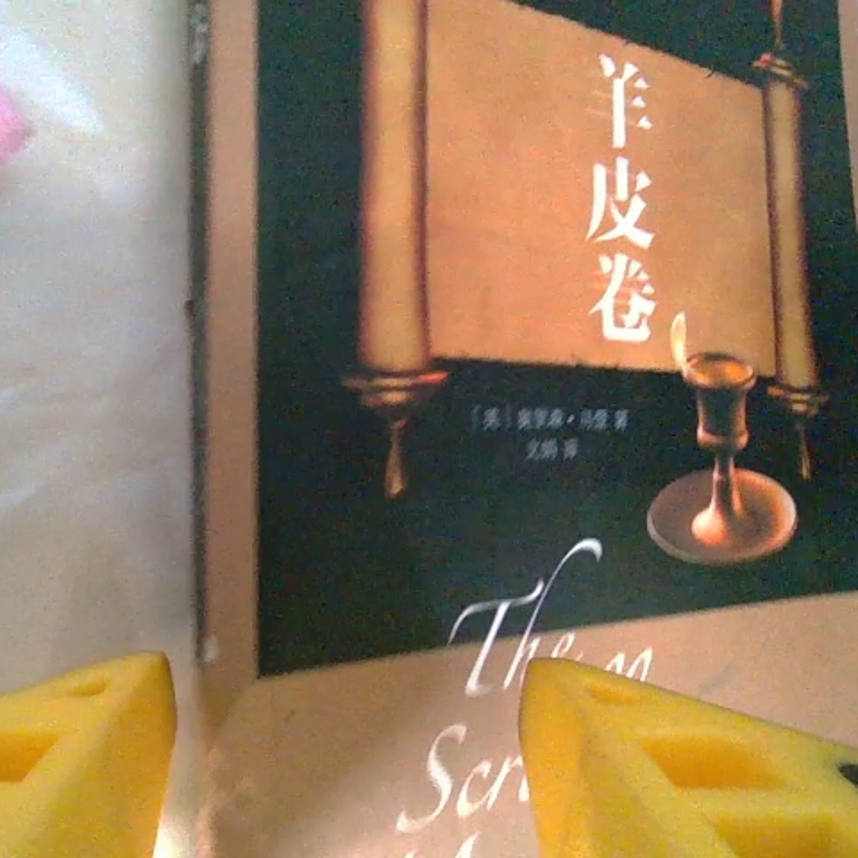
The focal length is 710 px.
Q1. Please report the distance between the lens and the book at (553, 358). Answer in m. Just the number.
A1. 0.110

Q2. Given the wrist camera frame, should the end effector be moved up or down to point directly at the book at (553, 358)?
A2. up

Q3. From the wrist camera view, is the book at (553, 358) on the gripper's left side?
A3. no

